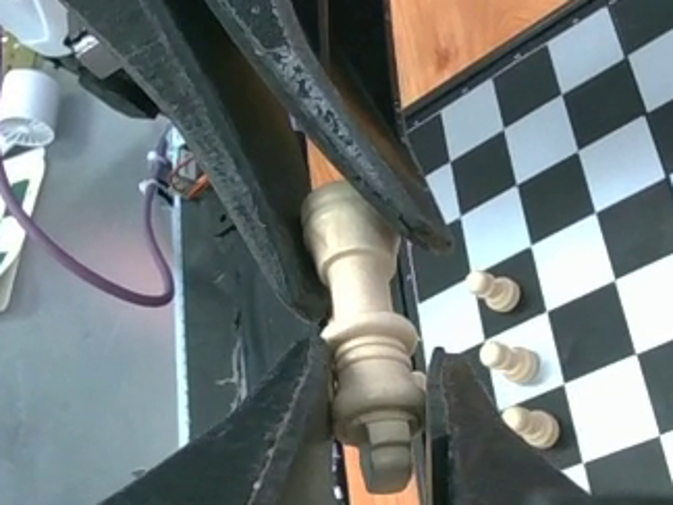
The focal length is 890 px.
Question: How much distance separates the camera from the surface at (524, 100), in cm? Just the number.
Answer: 45.2

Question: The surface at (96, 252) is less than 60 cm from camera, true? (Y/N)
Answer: N.

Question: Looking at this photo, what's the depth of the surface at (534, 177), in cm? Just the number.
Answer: 43.1

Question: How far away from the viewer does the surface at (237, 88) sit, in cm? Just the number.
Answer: 15.6

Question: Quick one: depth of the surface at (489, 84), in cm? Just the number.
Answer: 47.4

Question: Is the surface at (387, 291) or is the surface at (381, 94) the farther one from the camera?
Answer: surface at (381, 94)

